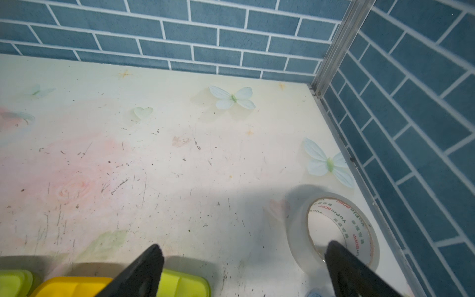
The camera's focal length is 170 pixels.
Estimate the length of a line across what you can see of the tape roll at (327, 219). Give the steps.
Physical size ≈ 10.3 cm
Edge pixels: (287, 239), (372, 228)
Apparent size = √((372 − 287)² + (239 − 228)²) = 86 px
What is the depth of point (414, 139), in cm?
28.1
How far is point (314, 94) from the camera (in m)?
0.48
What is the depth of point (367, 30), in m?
0.37
